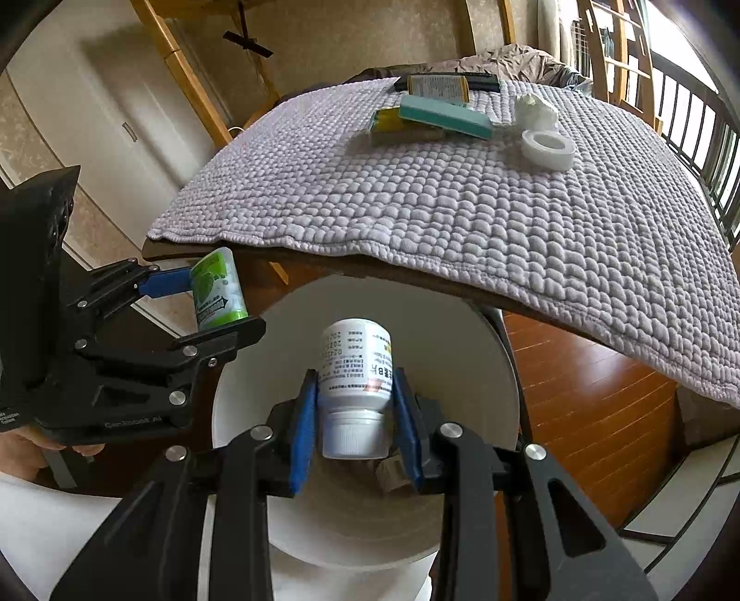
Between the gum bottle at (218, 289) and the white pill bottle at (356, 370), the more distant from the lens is the gum bottle.
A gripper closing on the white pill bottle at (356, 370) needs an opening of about twenty-nine millimetres.
